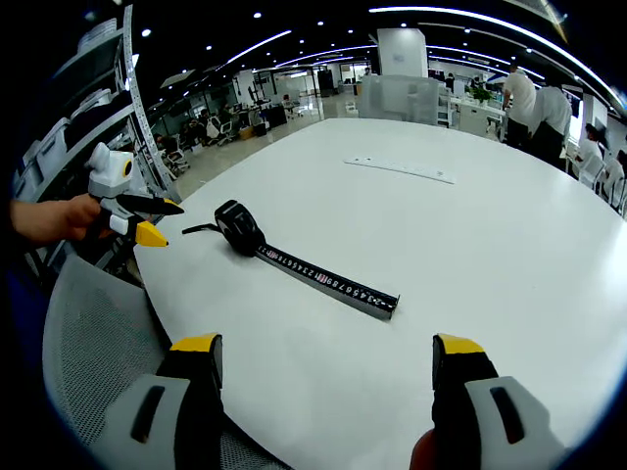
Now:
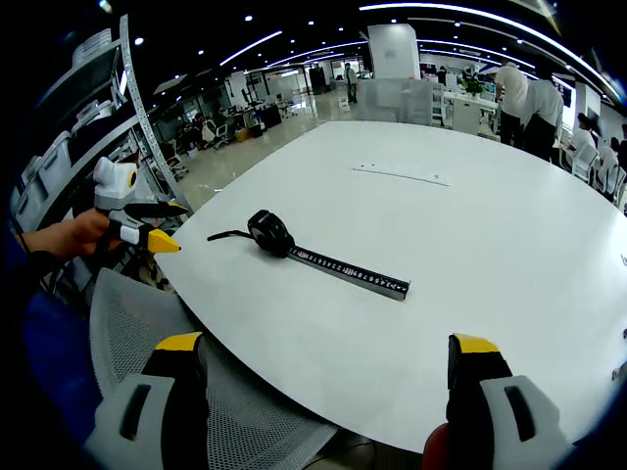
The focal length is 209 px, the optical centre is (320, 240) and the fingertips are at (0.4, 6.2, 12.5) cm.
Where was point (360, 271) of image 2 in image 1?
[335, 279]
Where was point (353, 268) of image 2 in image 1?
[327, 275]
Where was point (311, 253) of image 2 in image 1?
[280, 252]
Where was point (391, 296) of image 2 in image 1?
[374, 315]
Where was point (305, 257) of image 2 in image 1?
[274, 257]
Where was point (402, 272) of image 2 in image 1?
[391, 283]
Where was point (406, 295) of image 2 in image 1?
[392, 314]
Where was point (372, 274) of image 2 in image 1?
[351, 284]
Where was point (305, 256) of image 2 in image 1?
[274, 256]
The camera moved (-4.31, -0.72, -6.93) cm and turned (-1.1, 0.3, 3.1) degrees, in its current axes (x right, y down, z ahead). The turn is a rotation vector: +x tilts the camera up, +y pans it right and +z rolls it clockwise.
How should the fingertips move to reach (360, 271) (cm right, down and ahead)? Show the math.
Match in image 1: (335, 279)
Lens distortion: small
With the camera's turn undone = (335, 279) rotated by (1.1, -0.3, -3.1) degrees = (336, 274)
Parallax in x = 336 - 360 = -24 px
Pixels from centre = 336 - 320 = 16 px
Depth = (focal length * move right - pixels from centre * move ahead) / parallax = (209 * (-4.31) - 16 * (-6.93)) / (-24) = (-900.79 - (-110.88)) / (-24) = -789.91 / (-24) = 32.9 cm
Right of the camera ≈ 6.4 cm
Down from the camera ≈ 5.0 cm
From the fingertips = (right, down, depth) - fingertips = (6.4, 5.0, 32.9) - (0.4, 6.2, 12.5) = (6.0, -1.2, 20.4) cm
If I closed now, would that point be between the fingertips? no
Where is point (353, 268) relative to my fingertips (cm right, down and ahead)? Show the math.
Match in image 1: (327, 275)
Lens distortion: small
With the camera's turn undone = (327, 275) rotated by (1.1, -0.3, -3.1) degrees = (328, 270)
Parallax in x = 328 - 353 = -25 px
Pixels from centre = 328 - 320 = 8 px
Depth = (focal length * move right - pixels from centre * move ahead) / parallax = (209 * (-4.31) - 8 * (-6.93)) / (-25) = (-900.79 - (-55.44)) / (-25) = -845.35 / (-25) = 33.8 cm
Right of the camera = (x - centre x) * depth / focal length = (353 - 320) * 33.8 / 209 = 5.3 cm
Down from the camera = (y - centre y) * depth / focal length = (268 - 240) * 33.8 / 209 = 4.5 cm
From the fingertips = (right, down, depth) - fingertips = (5.3, 4.5, 33.8) - (0.4, 6.2, 12.5) = (4.9, -1.7, 21.3) cm
If I closed now, would that point be between the fingertips? no
